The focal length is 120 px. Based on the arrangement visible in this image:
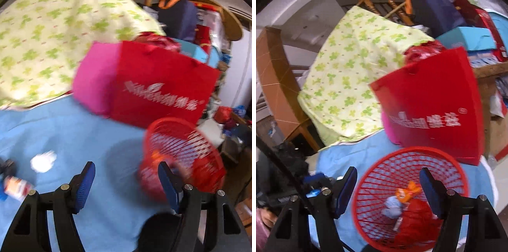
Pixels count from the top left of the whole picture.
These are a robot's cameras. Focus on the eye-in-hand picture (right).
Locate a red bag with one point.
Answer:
(415, 219)

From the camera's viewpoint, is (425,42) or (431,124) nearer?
(431,124)

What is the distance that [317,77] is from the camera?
3.719ft

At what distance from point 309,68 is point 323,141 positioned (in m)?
3.692

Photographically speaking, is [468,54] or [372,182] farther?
[468,54]

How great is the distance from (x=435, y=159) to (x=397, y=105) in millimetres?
175

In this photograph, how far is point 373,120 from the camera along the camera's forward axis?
1.074m

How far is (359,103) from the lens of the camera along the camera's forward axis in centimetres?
116.3

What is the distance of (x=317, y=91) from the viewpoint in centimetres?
117.0

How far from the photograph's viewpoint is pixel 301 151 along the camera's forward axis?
120.6 centimetres

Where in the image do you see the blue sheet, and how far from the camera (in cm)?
(338, 157), 85.5 cm

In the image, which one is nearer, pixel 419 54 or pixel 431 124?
pixel 431 124

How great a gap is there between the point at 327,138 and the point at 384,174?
1.213 meters

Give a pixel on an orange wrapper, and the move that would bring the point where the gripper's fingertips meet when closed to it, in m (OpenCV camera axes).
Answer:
(408,190), offset (0.070, 0.135, 0.169)

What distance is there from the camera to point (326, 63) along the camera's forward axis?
1081 mm

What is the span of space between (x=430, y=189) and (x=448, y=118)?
0.694ft

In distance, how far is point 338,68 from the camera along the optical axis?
108.4 cm

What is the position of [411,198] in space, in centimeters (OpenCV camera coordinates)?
(8.2, 19.9, 27.8)

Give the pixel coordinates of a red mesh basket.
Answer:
(415,149)

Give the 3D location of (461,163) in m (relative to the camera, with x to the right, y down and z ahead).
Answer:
(0.258, 0.116, 0.307)

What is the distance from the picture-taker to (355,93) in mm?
1145
